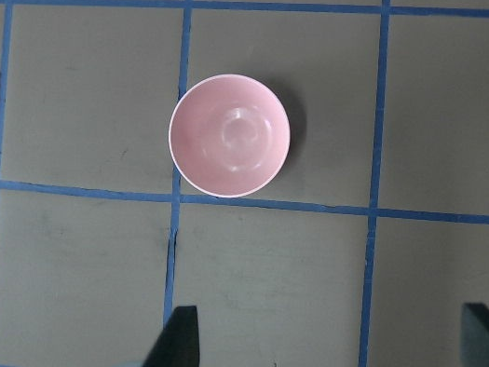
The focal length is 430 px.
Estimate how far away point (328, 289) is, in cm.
51.5
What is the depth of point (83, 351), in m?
0.545
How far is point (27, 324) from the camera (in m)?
0.553
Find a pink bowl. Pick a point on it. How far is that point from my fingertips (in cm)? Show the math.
Where the fingertips would meet: pixel (326, 314), depth ≈ 16.0 cm
Pink bowl: pixel (229, 130), depth ≈ 52.1 cm
Forward = object depth - fingertip depth = 52.1 - 16.0 = 36.1 cm
Right of the fingertips ≈ -9.1 cm
Down from the fingertips ≈ -9.1 cm
Total distance = √(forward² + right² + down²) = √(36.1² + (-9.1)² + (-9.1)²) = 38.3 cm
